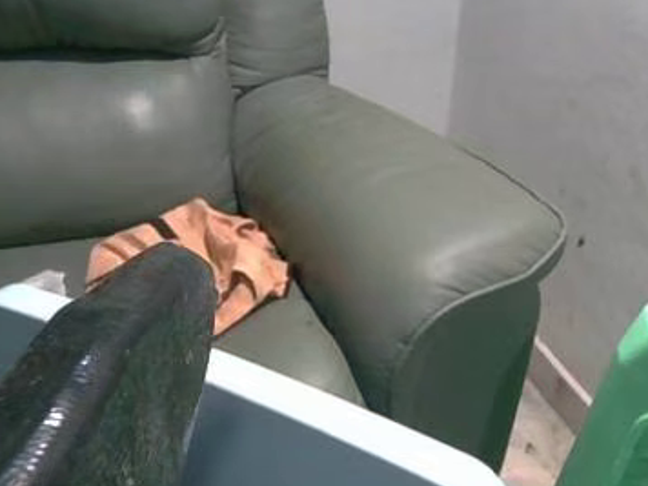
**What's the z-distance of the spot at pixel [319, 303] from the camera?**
roughly 0.836 m

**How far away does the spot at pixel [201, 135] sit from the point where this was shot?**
roughly 1.056 m

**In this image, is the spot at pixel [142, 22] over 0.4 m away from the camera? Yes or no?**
yes

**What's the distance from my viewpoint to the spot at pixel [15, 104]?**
roughly 0.994 m

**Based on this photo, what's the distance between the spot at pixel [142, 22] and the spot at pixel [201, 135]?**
roughly 0.168 m

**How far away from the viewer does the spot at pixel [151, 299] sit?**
roughly 0.079 m

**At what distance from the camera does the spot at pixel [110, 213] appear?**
roughly 1.016 m

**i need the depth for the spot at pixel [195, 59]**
roughly 1.074 m

